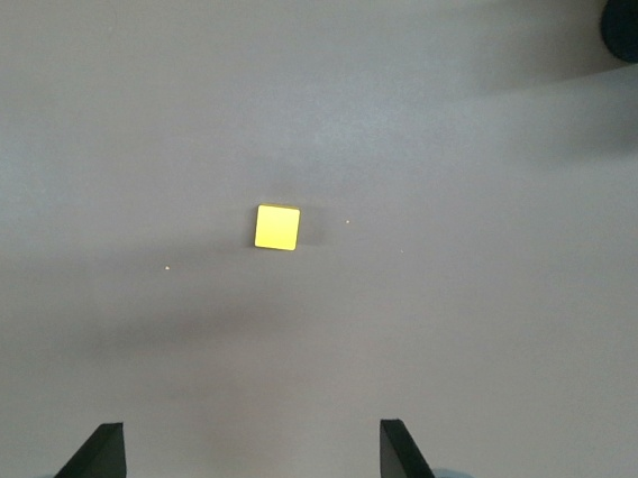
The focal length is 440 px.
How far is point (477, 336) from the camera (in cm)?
59.9
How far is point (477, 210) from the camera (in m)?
0.559
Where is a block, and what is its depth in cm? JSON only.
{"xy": [279, 229], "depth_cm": 52.2}
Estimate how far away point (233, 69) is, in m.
0.526
